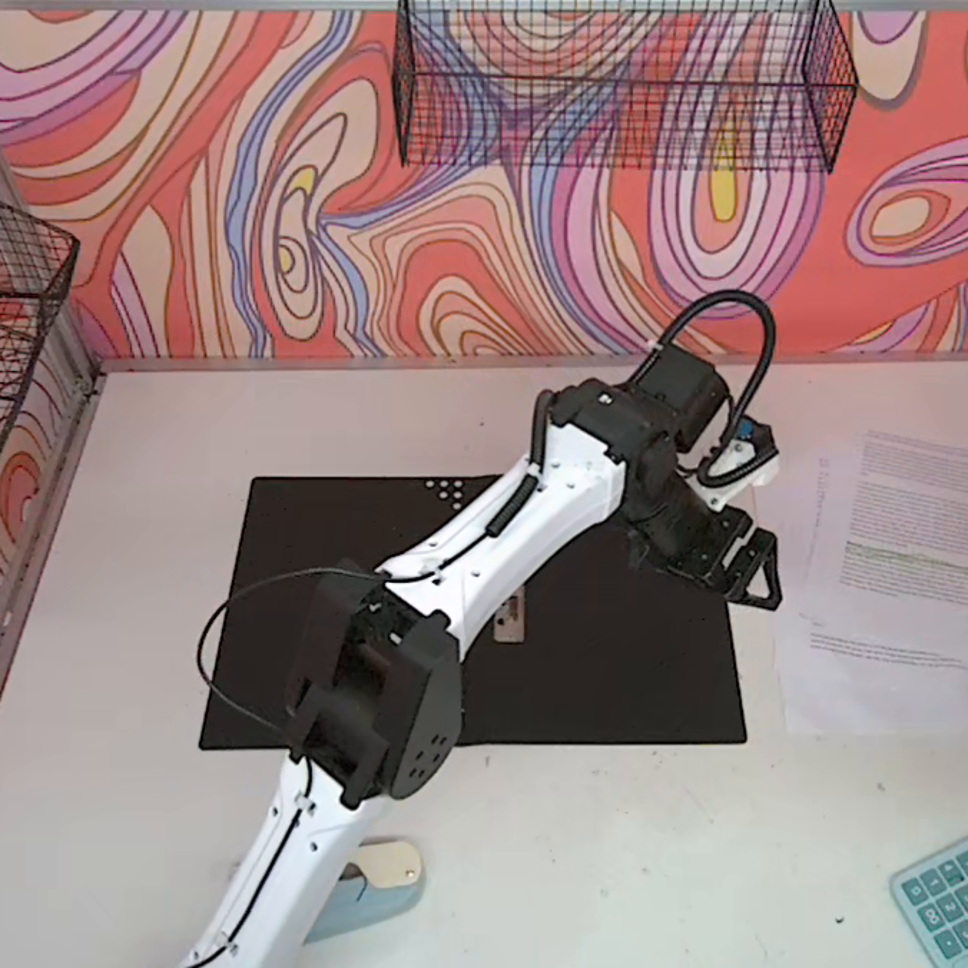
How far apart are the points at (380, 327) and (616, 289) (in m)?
0.281
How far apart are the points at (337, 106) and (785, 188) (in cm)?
47.3
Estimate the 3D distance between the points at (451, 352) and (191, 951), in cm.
76.5
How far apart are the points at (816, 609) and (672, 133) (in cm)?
49.8
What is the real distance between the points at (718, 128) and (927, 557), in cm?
48.3
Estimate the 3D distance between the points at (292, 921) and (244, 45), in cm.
76.5
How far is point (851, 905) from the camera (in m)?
0.843
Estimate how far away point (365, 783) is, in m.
0.611
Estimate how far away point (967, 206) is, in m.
1.139
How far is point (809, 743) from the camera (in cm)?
94.1
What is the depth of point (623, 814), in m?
0.896
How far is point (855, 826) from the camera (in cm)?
88.2
